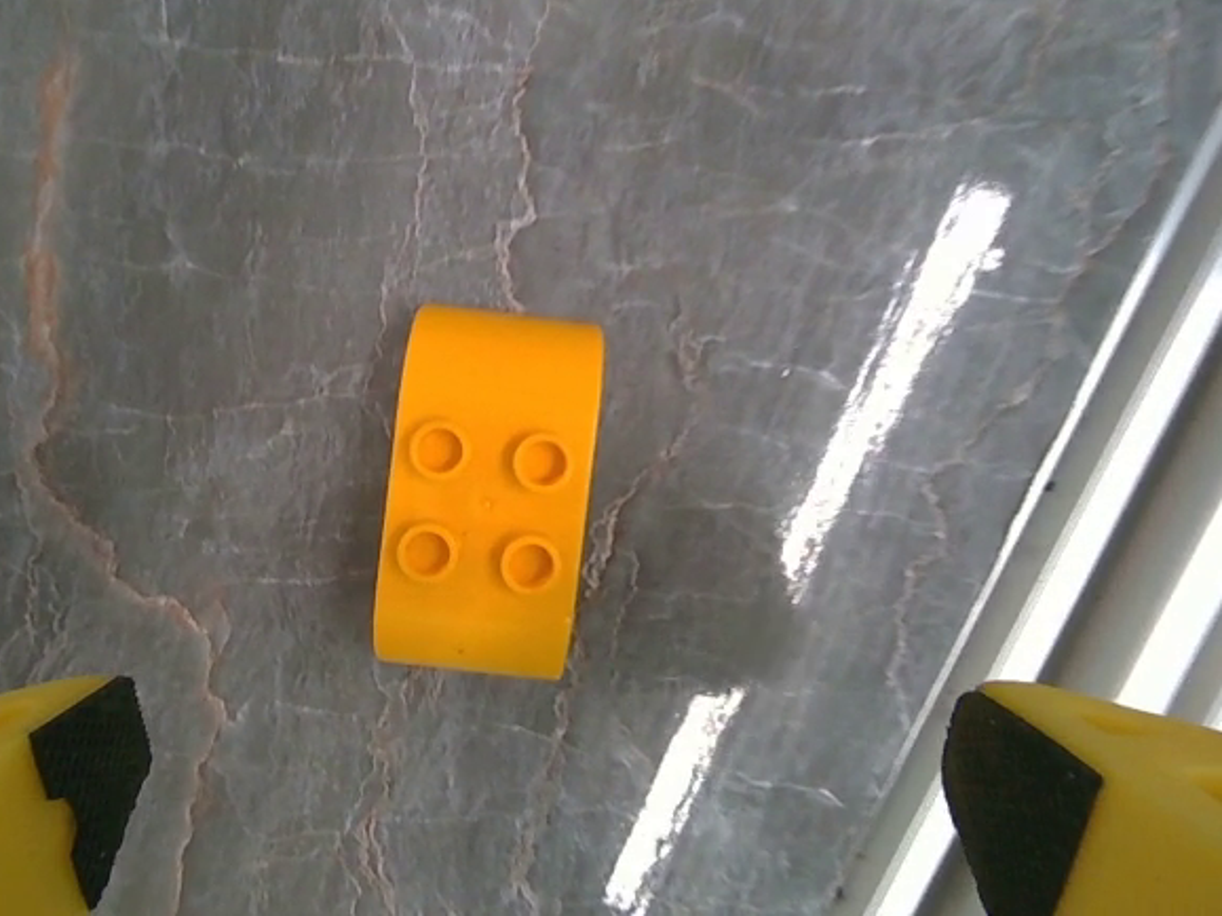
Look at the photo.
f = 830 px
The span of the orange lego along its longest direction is 6 centimetres.
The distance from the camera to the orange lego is 13 centimetres.
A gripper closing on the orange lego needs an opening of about 3 centimetres.
